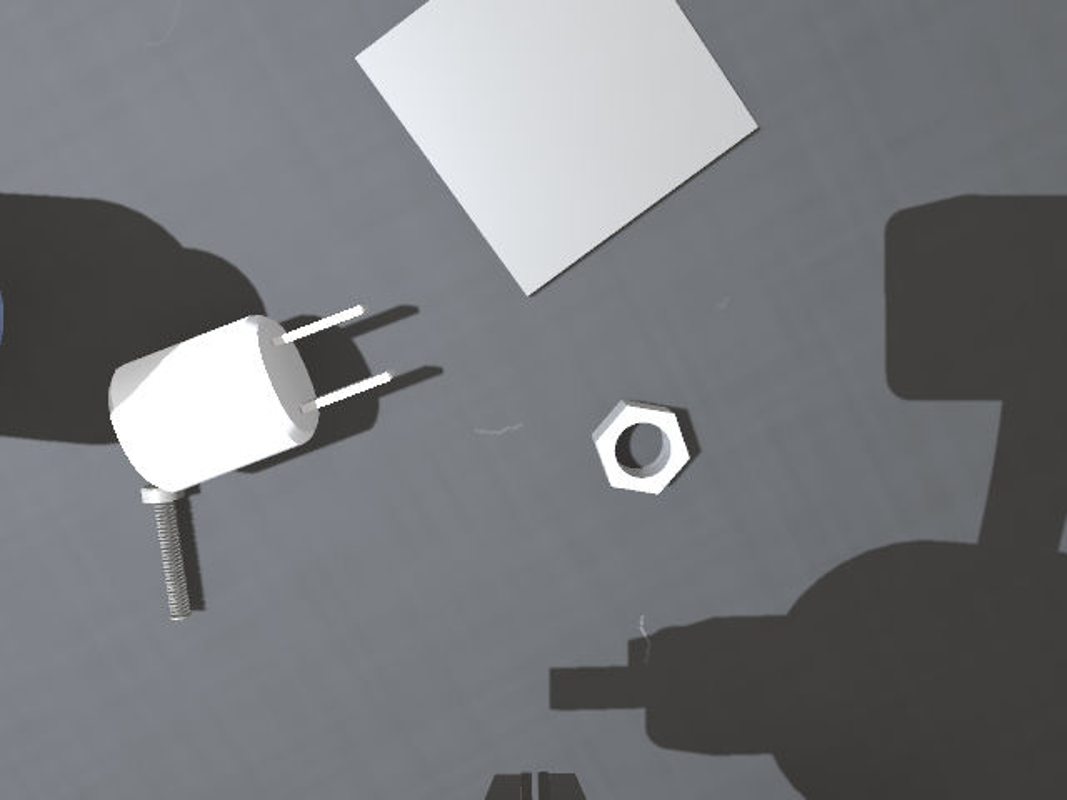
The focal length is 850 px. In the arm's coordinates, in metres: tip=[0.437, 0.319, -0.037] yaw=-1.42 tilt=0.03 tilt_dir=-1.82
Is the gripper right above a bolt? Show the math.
Bolt: pixel (170, 547)
Where the gripper would land: (526, 641)
Error right in the image ≈ -0.069 m
Error up in the image ≈ 0.024 m
Image right, in the arm's axes = (cos(yaw), sin(yaw)) = (cos(-1.42), sin(-1.42)) = (0.150, -0.989)
Image up, in the arm's axes = (-sin(yaw), cos(yaw)) = (0.989, 0.150)
Move = error right × image right + error up × image up = -0.069 × (0.150, -0.989) + 0.024 × (0.989, 0.150) = (0.013, 0.072) m
Target = tip + move = (0.437, 0.319) + (0.013, 0.072) = (0.450, 0.391) m
Distance to move = √(0.013² + 0.072²) = 0.073 m
Lined up (within 0.02 m)? 0.073 ≥ 0.02, so no
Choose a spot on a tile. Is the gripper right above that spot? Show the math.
Tile: pixel (556, 115)
Where the gripper would land: (526, 641)
Error right in the image ≈ 0.008 m
Error up in the image ≈ 0.105 m
Image right, in the arm's axes = (cos(yaw), sin(yaw)) = (cos(-1.42), sin(-1.42)) = (0.150, -0.989)
Image up, in the arm's axes = (-sin(yaw), cos(yaw)) = (0.989, 0.150)
Move = error right × image right + error up × image up = 0.008 × (0.150, -0.989) + 0.105 × (0.989, 0.150) = (0.105, 0.008) m
Target = tip + move = (0.437, 0.319) + (0.105, 0.008) = (0.542, 0.327) m
Distance to move = √(0.105² + 0.008²) = 0.105 m
Lined up (within 0.02 m)? 0.105 ≥ 0.02, so no
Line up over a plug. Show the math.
Plug: pixel (220, 400)
Where the gripper would land: (526, 641)
Error right in the image ≈ -0.050 m
Error up in the image ≈ 0.056 m
Image right, in the arm's axes = (cos(yaw), sin(yaw)) = (cos(-1.42), sin(-1.42)) = (0.150, -0.989)
Image up, in the arm's axes = (-sin(yaw), cos(yaw)) = (0.989, 0.150)
Move = error right × image right + error up × image up = -0.050 × (0.150, -0.989) + 0.056 × (0.989, 0.150) = (0.048, 0.058) m
Target = tip + move = (0.437, 0.319) + (0.048, 0.058) = (0.485, 0.377) m
Distance to move = √(0.048² + 0.058²) = 0.075 m
Lined up before the move (within 0.02 m)? 0.075 ≥ 0.02, so no
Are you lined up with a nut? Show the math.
Nut: pixel (656, 469)
Where the gripper would land: (526, 641)
Error right in the image ≈ 0.026 m
Error up in the image ≈ 0.038 m
Image right, in the arm's axes = (cos(yaw), sin(yaw)) = (cos(-1.42), sin(-1.42)) = (0.150, -0.989)
Image up, in the arm's axes = (-sin(yaw), cos(yaw)) = (0.989, 0.150)
Move = error right × image right + error up × image up = 0.026 × (0.150, -0.989) + 0.038 × (0.989, 0.150) = (0.041, -0.020) m
Target = tip + move = (0.437, 0.319) + (0.041, -0.020) = (0.478, 0.299) m
Distance to move = √(0.041² + (-0.020)²) = 0.046 m
Lined up (within 0.02 m)? 0.046 ≥ 0.02, so no
